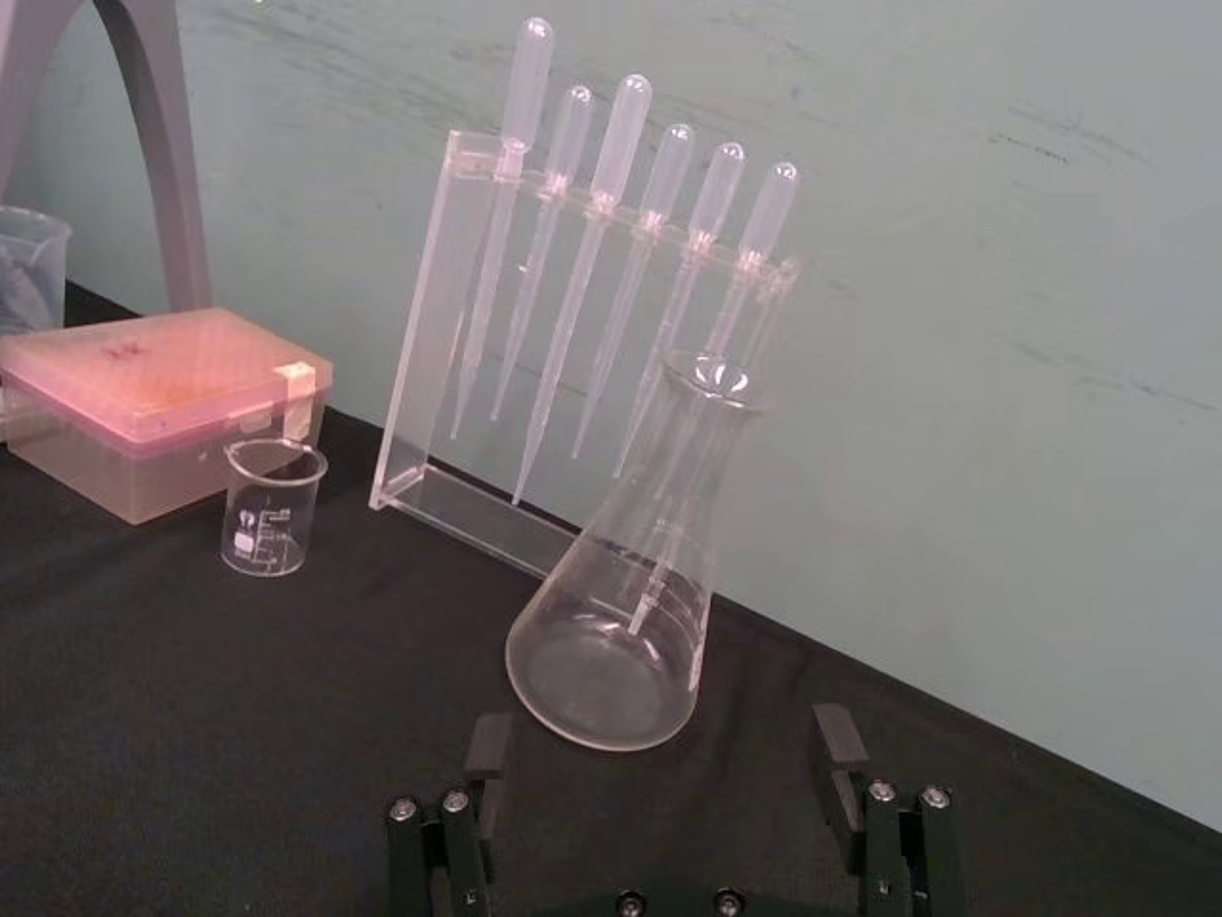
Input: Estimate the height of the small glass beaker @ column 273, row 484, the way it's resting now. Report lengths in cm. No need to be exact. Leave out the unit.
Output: 5
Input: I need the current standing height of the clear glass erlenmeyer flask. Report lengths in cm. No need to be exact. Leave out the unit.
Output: 15
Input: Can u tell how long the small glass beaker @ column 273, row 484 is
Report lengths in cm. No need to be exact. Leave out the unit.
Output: 6
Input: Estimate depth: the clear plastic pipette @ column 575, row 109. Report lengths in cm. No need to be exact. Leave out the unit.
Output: 32
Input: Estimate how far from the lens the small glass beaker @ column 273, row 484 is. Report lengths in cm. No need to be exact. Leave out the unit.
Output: 30
